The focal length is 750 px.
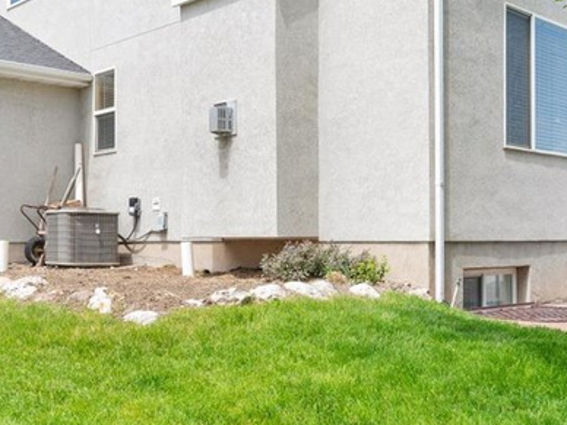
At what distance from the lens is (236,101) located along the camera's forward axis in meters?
9.02

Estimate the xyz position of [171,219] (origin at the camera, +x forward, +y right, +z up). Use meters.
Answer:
(10.70, -1.61, -0.11)

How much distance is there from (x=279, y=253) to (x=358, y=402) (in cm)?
474

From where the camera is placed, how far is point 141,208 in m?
11.3

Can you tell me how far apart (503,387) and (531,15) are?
6422mm

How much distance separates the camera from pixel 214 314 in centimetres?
596

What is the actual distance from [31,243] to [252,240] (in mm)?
4012

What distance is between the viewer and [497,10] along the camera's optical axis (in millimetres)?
8987

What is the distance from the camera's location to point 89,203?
12.6 m

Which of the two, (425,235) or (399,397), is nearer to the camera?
(399,397)

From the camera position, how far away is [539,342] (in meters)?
5.48

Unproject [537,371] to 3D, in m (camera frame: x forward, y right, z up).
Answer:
(4.72, 1.57, -1.00)

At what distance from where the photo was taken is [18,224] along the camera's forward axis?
39.5 feet

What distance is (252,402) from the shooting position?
164 inches

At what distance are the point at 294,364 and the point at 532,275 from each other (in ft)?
18.3

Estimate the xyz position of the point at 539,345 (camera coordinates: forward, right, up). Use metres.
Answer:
(5.37, 1.81, -0.95)

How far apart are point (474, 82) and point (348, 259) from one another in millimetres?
2438

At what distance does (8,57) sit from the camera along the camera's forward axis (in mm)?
11952

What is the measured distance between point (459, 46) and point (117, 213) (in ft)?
17.4
